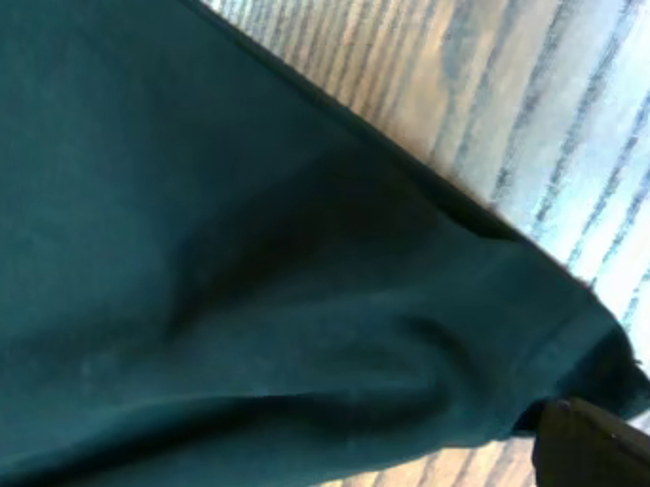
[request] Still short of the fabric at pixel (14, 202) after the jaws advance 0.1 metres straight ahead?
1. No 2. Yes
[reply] 1
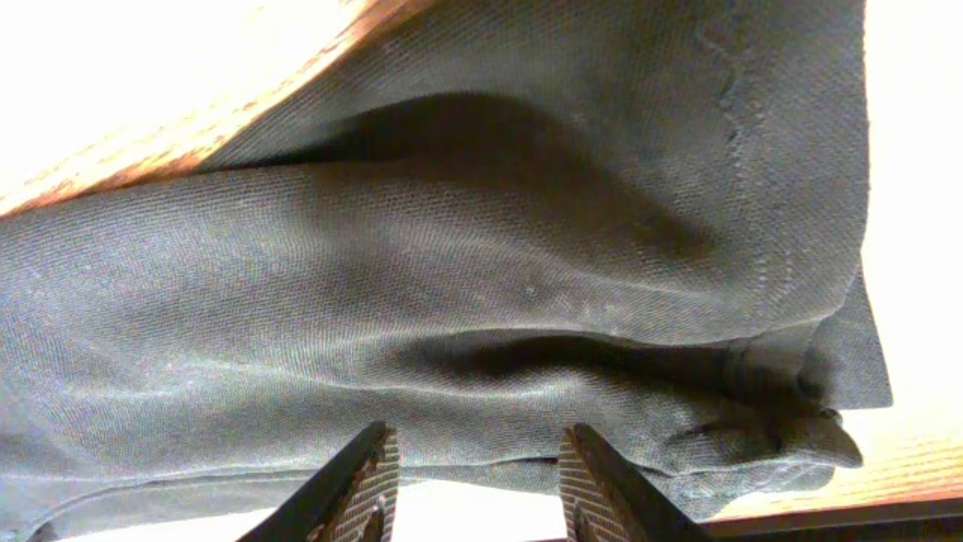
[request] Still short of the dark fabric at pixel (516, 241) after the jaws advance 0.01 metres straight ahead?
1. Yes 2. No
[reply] 1
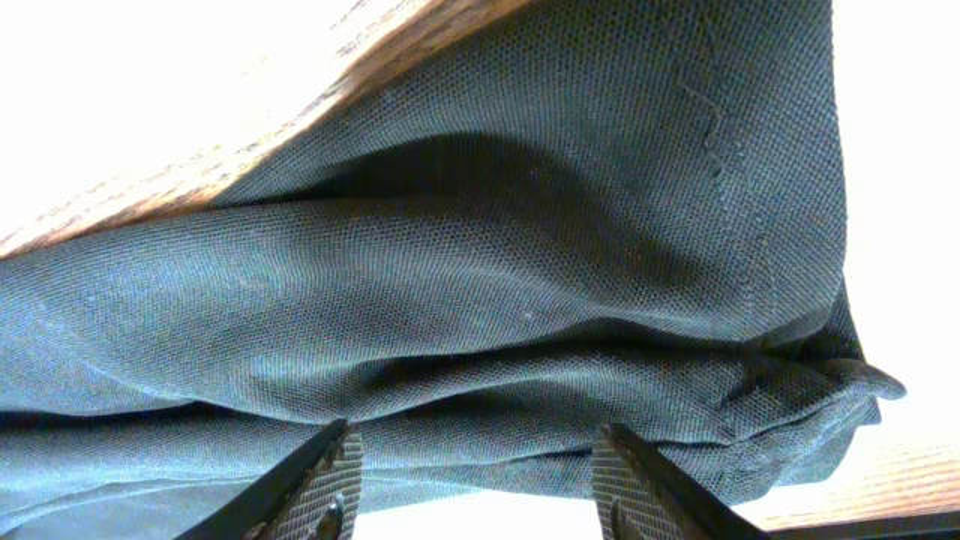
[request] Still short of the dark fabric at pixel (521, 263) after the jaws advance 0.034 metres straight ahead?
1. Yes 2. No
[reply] 2
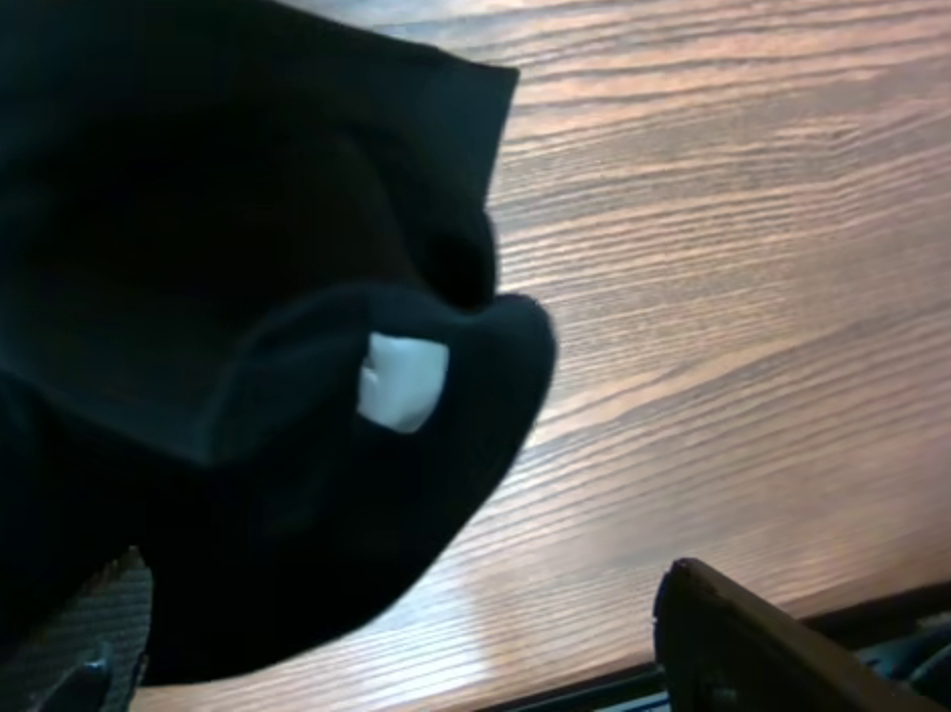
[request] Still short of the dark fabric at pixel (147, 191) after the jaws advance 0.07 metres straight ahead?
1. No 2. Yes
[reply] 2
